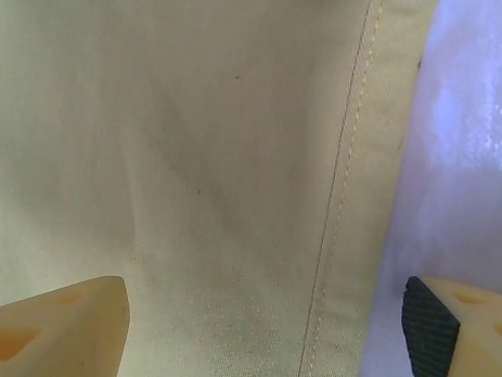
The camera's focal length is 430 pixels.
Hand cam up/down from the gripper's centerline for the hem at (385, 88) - Up.
